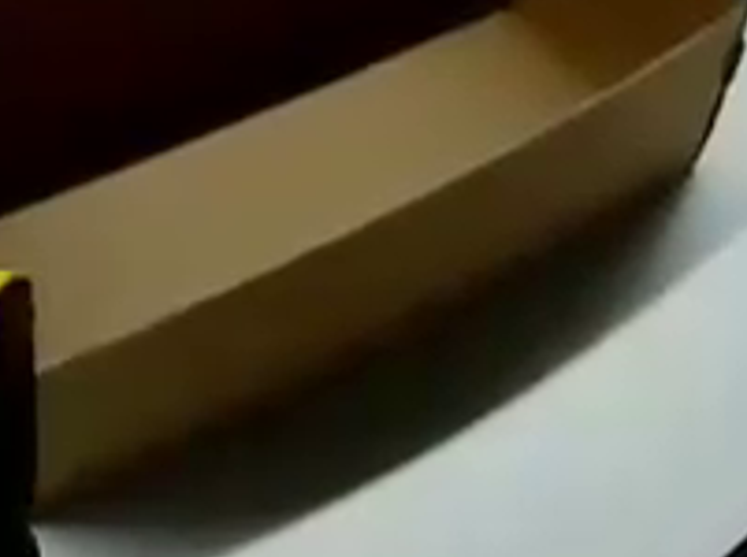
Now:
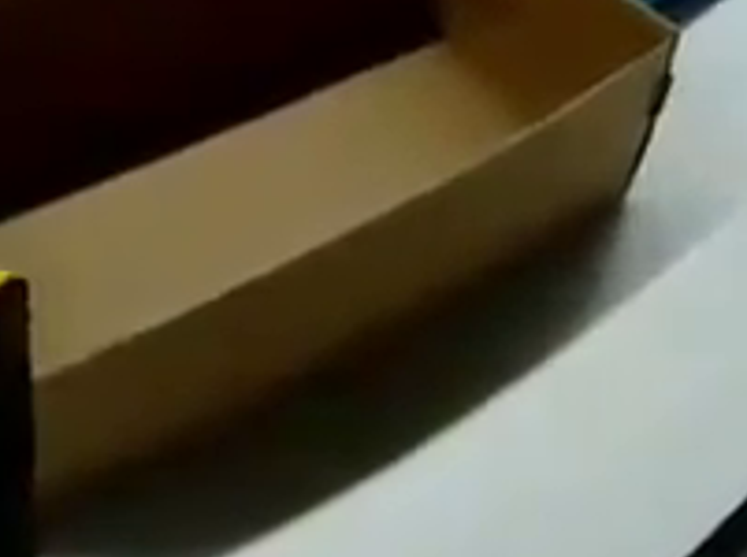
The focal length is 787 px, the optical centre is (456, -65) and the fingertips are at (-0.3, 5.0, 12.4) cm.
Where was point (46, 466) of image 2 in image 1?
[63, 457]
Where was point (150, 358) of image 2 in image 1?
[203, 329]
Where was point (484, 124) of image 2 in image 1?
[554, 90]
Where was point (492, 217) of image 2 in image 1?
[560, 184]
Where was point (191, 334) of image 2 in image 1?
[253, 301]
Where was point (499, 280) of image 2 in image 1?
[568, 247]
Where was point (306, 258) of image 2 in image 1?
[375, 221]
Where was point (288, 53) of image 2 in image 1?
[354, 20]
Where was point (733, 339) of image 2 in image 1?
out of view
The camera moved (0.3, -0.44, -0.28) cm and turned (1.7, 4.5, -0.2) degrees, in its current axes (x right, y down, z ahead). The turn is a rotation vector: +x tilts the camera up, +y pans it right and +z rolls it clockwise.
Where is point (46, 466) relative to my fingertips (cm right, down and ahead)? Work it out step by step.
Match in image 1: (63, 457)
Lens distortion: too large to triangulate
Depth: about 15.4 cm
Right of the camera: about -11.1 cm
Down from the camera: about 14.3 cm
From the fingertips = (right, down, depth) - fingertips = (-11.1, 14.3, 15.4) - (-0.3, 5.0, 12.4) = (-10.8, 9.3, 3.0) cm
Would the fingertips close on that exact spot? no
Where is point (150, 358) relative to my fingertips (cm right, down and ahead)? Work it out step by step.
Match in image 1: (203, 329)
Lens distortion: too large to triangulate
Depth: about 16.0 cm
Right of the camera: about -7.4 cm
Down from the camera: about 10.3 cm
From the fingertips = (right, down, depth) - fingertips = (-7.4, 10.3, 16.0) - (-0.3, 5.0, 12.4) = (-7.1, 5.3, 3.6) cm
Would the fingertips close on that exact spot? no
